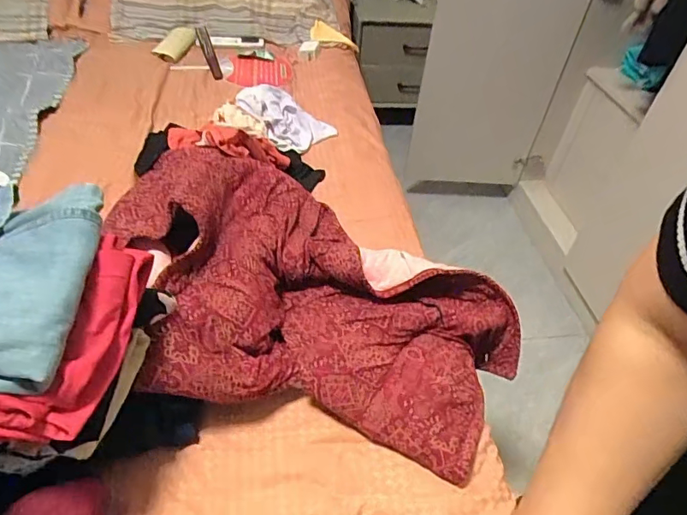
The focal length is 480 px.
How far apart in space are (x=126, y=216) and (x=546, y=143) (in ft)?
4.592

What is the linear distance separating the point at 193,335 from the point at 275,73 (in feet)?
3.565

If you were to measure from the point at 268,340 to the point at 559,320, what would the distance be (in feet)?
3.551

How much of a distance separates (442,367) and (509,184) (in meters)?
1.329

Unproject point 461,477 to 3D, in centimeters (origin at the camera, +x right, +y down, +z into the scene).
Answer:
(13.4, 25.1, 55.0)

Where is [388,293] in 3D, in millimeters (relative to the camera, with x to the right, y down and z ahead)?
(67, 54, 716)

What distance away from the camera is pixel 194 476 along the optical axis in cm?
55.7

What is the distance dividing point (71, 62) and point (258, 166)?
85.0 centimetres

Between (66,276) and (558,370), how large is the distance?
1.198 metres

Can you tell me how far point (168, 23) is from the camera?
157.3 centimetres

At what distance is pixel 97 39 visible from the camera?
1.540 m

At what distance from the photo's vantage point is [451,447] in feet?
1.850

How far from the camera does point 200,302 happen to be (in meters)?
0.626

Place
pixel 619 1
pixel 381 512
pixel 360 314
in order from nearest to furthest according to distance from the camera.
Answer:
pixel 381 512 → pixel 360 314 → pixel 619 1

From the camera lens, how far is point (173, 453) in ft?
1.883

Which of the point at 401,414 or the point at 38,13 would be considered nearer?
the point at 401,414

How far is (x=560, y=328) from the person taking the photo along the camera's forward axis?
1399mm

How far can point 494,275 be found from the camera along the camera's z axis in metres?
1.523

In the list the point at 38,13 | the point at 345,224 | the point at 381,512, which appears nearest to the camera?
the point at 381,512

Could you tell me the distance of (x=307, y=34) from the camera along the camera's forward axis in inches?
59.54

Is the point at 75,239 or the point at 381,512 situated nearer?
the point at 75,239

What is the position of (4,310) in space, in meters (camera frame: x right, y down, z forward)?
(-0.287, 0.045, 0.409)

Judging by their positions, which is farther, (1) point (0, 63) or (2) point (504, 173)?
(2) point (504, 173)
